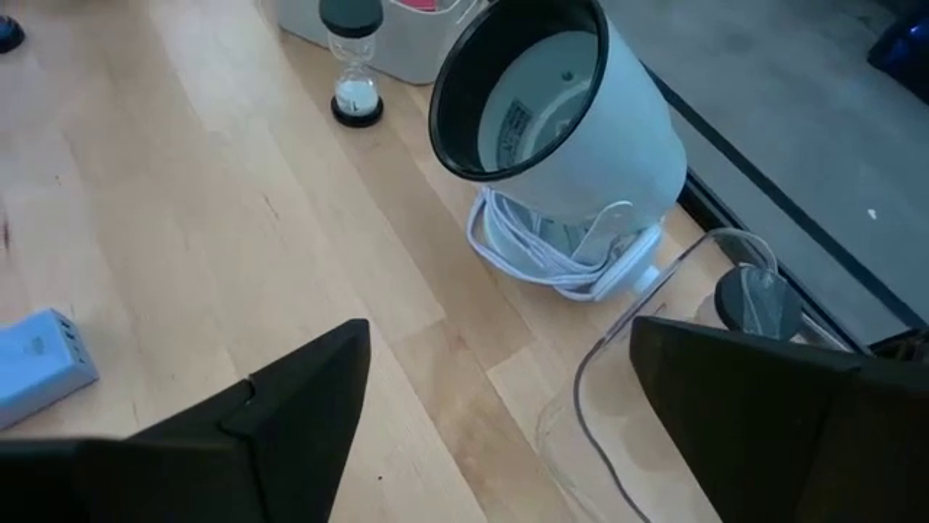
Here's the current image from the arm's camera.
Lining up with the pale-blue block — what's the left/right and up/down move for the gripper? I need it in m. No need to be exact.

0.24 metres to the left, 0.09 metres down

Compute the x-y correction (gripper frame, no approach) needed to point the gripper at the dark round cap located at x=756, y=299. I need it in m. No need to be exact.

0.15 metres to the right, 0.06 metres down

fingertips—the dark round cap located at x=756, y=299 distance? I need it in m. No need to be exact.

0.21 metres

